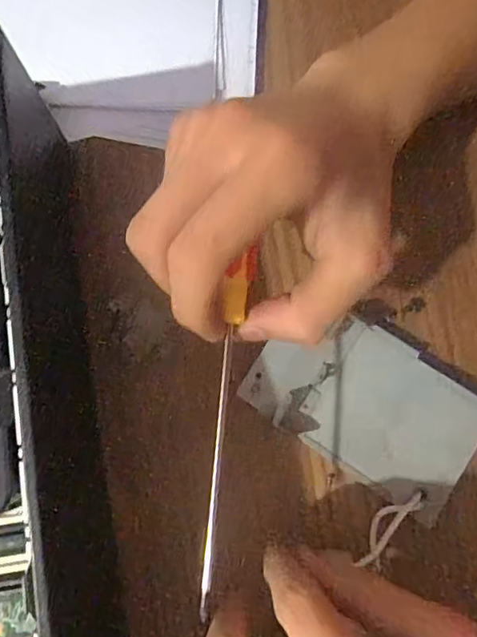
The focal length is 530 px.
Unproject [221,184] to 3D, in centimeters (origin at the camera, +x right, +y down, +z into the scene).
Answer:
(-0.5, -4.2, 16.5)

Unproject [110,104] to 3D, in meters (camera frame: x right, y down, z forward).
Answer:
(-0.071, -0.119, 0.287)

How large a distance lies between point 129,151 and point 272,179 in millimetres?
155

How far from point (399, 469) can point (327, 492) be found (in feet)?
0.12

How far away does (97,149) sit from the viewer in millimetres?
286

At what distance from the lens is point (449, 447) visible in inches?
10.48

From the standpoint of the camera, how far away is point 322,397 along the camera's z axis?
0.27 metres

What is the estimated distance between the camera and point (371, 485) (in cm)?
26.7

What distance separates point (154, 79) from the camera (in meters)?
0.29

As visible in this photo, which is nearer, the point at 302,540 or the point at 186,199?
the point at 186,199

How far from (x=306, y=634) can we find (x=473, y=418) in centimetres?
13.5

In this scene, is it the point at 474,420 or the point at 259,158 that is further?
the point at 474,420

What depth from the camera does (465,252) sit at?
0.969 ft

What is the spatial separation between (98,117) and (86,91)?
0.052ft

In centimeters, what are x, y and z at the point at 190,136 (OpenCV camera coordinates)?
(-1.7, -6.5, 18.7)

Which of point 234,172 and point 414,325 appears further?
point 414,325

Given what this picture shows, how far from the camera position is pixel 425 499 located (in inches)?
10.44

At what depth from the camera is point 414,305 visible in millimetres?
285

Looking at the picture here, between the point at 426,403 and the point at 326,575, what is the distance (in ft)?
0.32

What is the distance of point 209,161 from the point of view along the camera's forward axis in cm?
17.0

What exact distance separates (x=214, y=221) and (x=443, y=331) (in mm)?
173
